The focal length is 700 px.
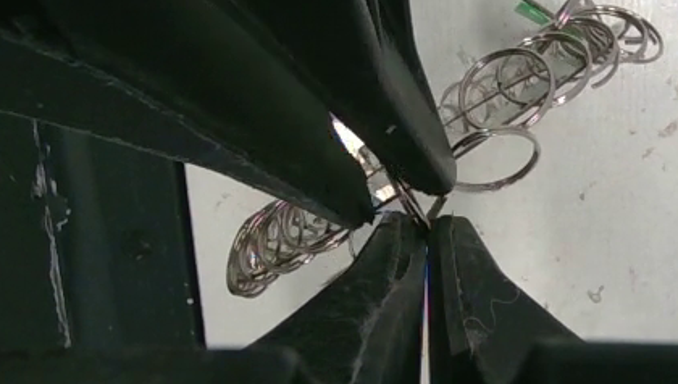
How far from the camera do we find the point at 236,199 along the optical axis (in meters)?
0.323

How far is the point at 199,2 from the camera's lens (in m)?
0.103

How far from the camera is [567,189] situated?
0.946 feet

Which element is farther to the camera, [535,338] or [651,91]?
[651,91]

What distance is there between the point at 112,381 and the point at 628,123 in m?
0.276

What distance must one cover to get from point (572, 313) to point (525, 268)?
29mm

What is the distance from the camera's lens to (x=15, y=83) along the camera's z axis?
9.2 cm

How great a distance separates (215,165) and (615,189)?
216 mm

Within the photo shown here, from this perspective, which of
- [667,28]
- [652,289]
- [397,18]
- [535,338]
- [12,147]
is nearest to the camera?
[535,338]

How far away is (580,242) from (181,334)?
0.188 m

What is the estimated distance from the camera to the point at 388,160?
12.3cm

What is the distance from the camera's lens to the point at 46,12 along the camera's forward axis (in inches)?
3.23

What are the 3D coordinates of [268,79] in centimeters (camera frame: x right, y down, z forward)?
(-1.1, -1.8, 11.4)

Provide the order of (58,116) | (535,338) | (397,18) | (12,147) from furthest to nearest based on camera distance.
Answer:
(12,147) → (397,18) → (58,116) → (535,338)

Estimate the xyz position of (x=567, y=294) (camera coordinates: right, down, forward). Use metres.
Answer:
(0.100, 0.045, 0.300)

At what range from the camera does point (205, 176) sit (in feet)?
1.062

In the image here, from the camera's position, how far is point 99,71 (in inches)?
3.62

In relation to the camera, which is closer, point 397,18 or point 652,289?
point 397,18

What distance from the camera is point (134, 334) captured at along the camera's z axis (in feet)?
1.152

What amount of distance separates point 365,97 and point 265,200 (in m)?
0.218

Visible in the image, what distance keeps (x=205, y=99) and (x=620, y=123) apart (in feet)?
0.726

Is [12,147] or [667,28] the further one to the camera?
[12,147]

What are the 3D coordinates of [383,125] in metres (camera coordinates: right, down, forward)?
(0.007, -0.011, 0.113)
